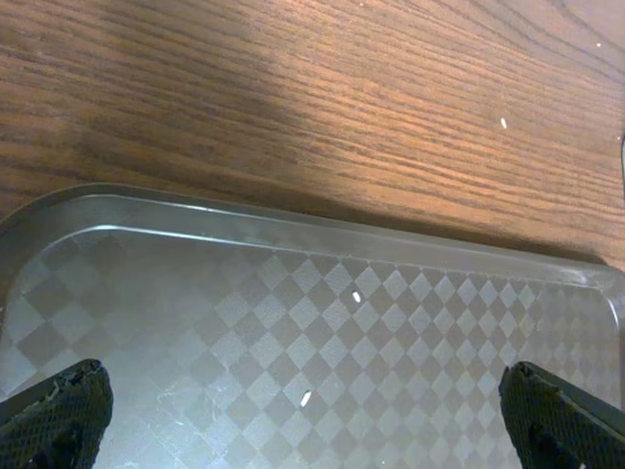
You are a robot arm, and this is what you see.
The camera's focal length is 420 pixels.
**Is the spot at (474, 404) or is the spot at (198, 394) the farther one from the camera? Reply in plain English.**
My answer is the spot at (474, 404).

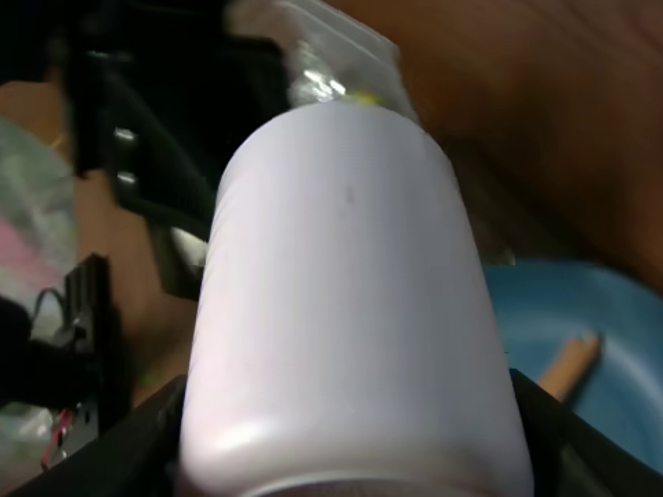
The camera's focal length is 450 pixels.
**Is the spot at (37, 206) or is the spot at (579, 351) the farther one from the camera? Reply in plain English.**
My answer is the spot at (37, 206).

